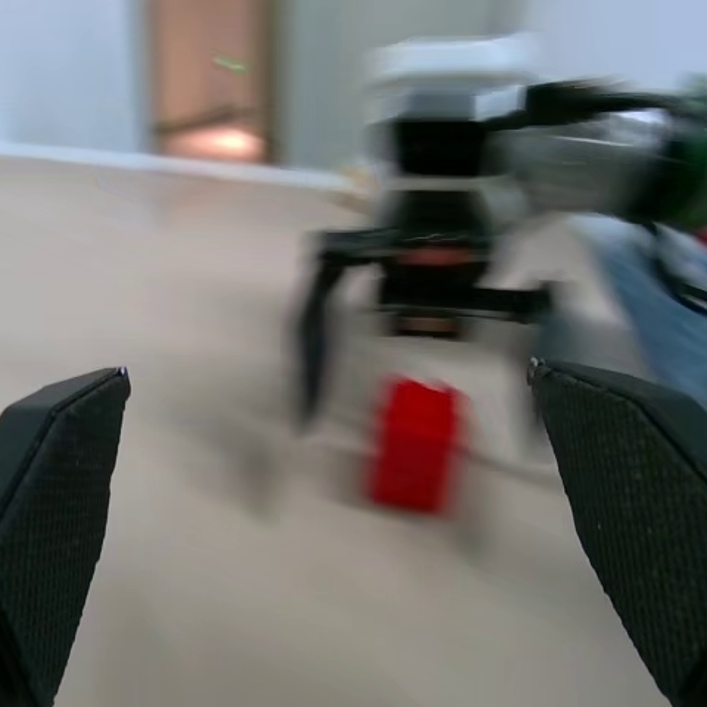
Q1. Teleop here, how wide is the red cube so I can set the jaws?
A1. Roughly 1.1 inches.

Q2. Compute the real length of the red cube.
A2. Roughly 1.9 inches.

